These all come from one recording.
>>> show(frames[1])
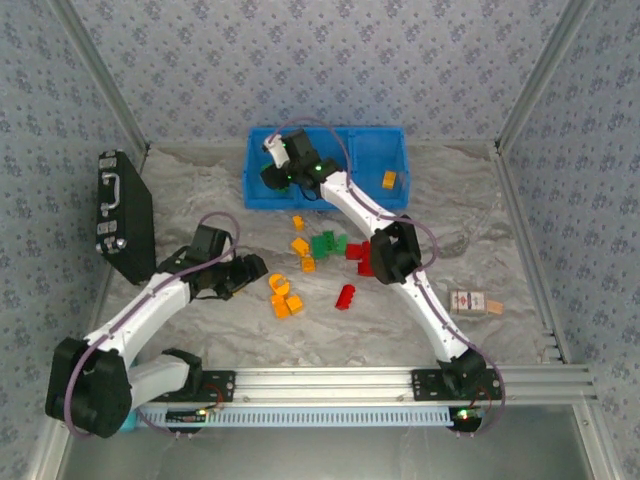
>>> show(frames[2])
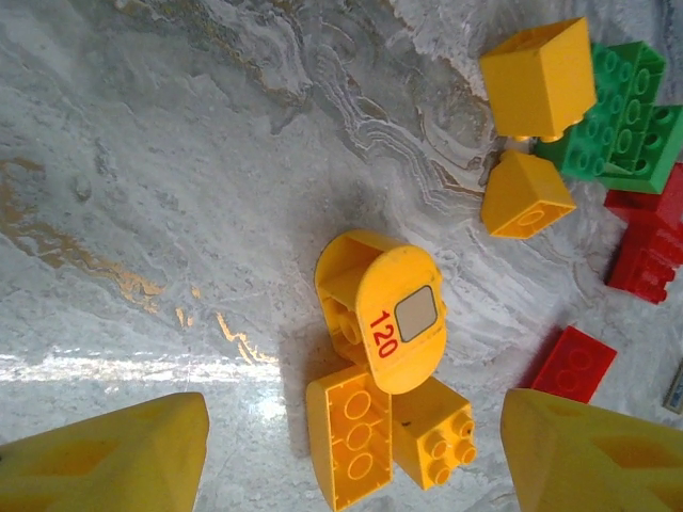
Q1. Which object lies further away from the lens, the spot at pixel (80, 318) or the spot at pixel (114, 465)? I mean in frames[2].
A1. The spot at pixel (80, 318).

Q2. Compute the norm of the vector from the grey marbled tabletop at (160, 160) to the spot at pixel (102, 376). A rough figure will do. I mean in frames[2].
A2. 73 mm.

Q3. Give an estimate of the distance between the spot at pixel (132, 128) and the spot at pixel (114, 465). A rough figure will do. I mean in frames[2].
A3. 98 mm.

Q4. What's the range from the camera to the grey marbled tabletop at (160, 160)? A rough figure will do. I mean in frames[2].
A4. 130 mm.

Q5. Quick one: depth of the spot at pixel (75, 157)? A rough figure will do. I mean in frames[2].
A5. 118 mm.

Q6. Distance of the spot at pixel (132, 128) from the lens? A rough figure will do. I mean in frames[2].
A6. 124 mm.

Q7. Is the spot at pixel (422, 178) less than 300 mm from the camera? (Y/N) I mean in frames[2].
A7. Y.

